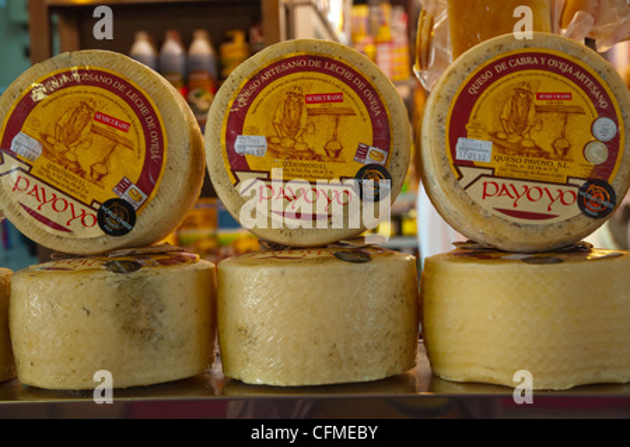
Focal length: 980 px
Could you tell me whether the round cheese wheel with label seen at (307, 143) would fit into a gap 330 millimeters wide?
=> Yep.
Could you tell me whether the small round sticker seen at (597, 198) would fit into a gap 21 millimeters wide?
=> Nope.
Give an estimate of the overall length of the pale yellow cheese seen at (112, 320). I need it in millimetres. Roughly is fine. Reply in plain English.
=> About 181 millimeters, I think.
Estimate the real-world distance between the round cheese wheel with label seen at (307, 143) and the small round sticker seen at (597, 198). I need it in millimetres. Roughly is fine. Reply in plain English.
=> Roughly 264 millimeters.
